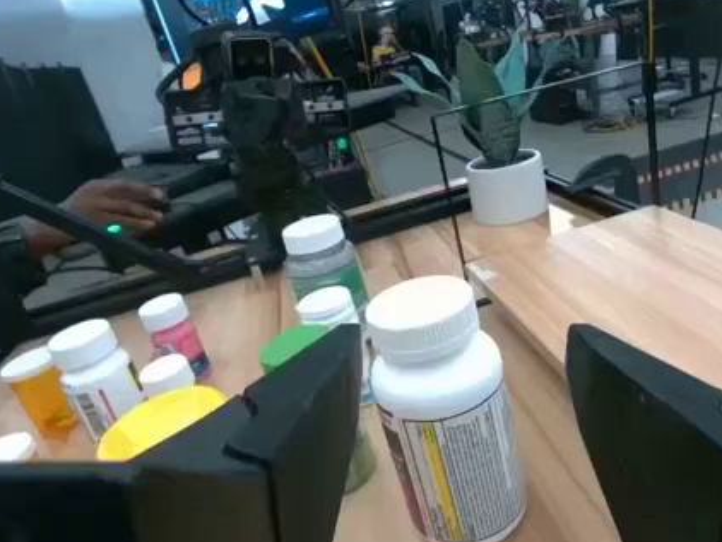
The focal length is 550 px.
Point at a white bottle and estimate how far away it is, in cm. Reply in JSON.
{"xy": [435, 377], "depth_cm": 24.3}
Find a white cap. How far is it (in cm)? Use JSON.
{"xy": [420, 315], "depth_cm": 24.3}
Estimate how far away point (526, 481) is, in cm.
30.9
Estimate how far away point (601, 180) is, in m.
0.690
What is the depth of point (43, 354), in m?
0.466
